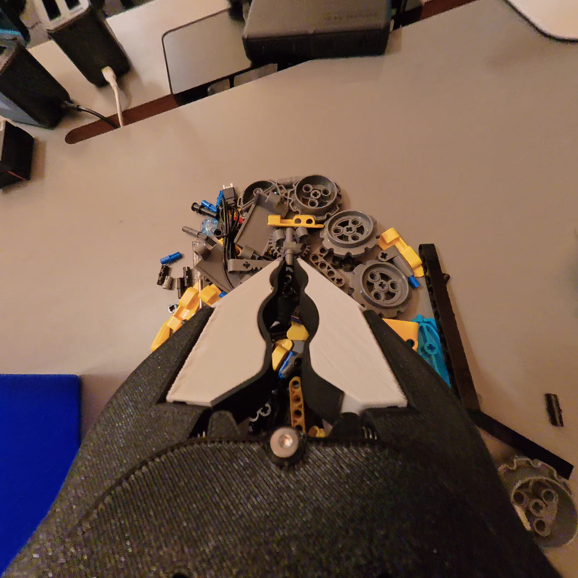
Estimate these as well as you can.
Query: What's the camera's distance to the point at <85, 35>?
Result: Around 22.4 centimeters
Query: whether the point at <204, 27> is farther from the viewer than the point at <550, 455>
Answer yes or no.
Result: Yes
Query: Between the point at <233, 322> and the point at <112, 163>, which is further from where the shot was taken?
Result: The point at <112, 163>
Query: distance from camera to the point at <268, 66>?
Result: Around 24.0 centimeters
Query: What's the depth of the point at <318, 390> in this frame?
Result: Around 7.0 centimeters
